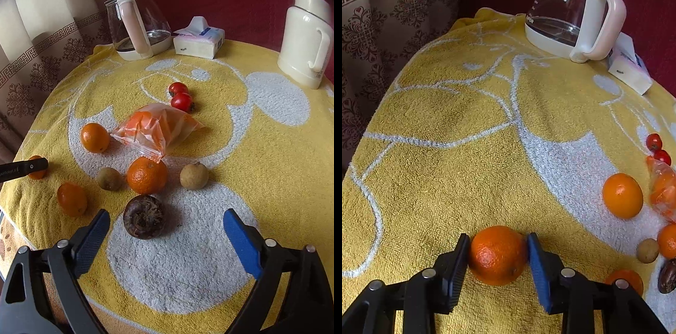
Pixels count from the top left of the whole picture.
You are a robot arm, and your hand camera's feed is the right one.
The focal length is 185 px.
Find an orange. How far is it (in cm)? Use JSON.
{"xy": [499, 257], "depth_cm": 9.9}
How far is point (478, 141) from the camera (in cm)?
15.8
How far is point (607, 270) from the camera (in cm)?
13.2
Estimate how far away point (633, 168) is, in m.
0.177
